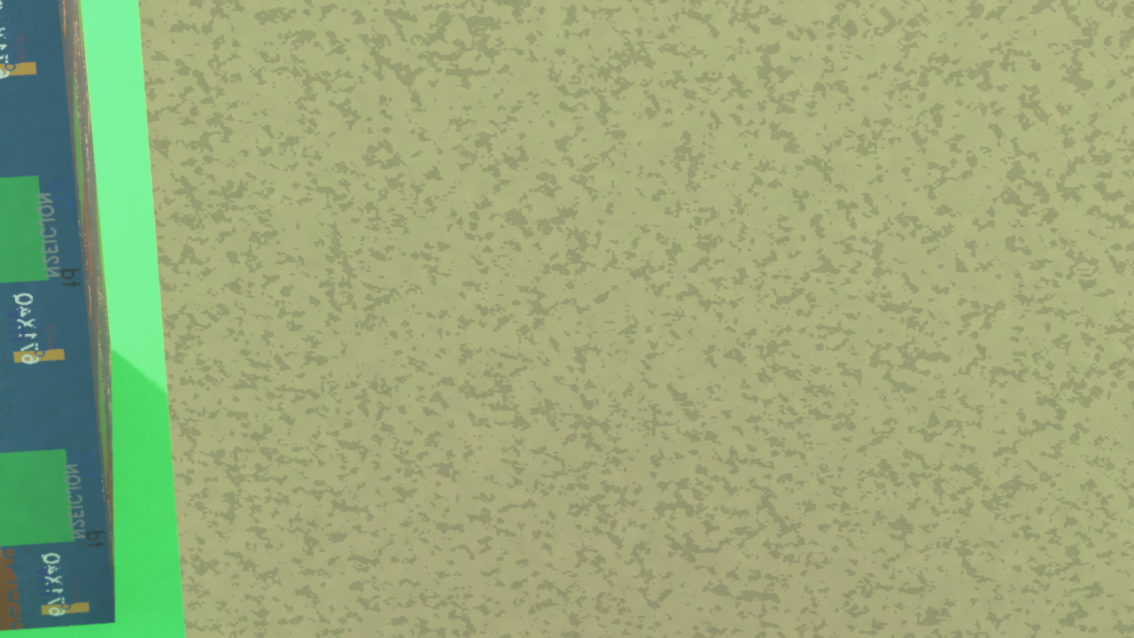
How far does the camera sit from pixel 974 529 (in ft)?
1.411

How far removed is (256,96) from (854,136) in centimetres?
7.3

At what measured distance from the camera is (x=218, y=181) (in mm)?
411

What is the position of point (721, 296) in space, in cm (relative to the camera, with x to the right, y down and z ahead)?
(1.9, -0.3, 41.3)

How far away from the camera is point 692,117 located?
1.303 feet

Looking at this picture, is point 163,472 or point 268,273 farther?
point 163,472

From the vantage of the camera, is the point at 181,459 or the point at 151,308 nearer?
the point at 181,459

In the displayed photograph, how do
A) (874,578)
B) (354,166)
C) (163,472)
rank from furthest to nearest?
(163,472) > (874,578) > (354,166)

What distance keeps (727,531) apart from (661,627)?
0.020 m

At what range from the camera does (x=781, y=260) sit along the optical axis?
40.8cm

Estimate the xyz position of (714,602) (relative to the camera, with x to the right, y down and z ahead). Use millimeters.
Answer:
(20, 38, 443)

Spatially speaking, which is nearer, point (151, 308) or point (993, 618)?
point (993, 618)

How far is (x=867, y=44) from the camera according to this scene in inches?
15.27

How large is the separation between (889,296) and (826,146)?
23 mm

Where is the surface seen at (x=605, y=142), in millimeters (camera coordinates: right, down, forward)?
(5, -22, 401)

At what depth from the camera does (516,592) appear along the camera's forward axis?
1.465 ft

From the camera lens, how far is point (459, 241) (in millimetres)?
412

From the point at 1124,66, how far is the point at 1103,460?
0.059m

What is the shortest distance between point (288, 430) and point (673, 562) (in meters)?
0.054

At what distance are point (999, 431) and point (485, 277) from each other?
0.069m

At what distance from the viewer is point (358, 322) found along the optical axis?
1.385ft

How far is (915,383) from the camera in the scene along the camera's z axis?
1.368 feet

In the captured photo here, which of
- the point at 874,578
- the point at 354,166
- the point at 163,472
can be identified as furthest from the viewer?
the point at 163,472
